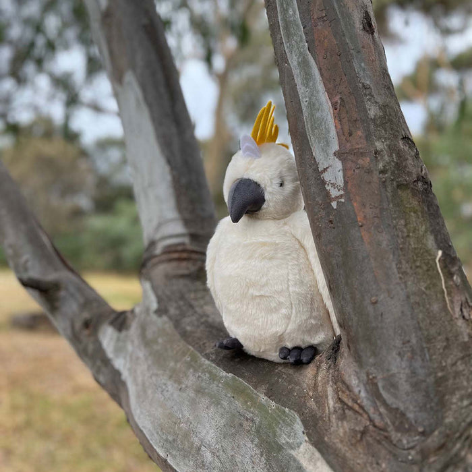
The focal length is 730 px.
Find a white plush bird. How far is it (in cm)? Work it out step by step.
Pixel: (269, 255)
Edges: (261, 110), (281, 361)
Apparent span = sqrt((281 - 261)**2 + (361 - 110)**2) = 252 px
True span ~ 28.5 cm
Depth = focal length * true span / apparent span = 730 * 28.5 / 252 = 82.6 cm
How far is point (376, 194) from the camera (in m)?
0.712
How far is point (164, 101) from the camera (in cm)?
121.3
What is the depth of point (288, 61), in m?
0.759
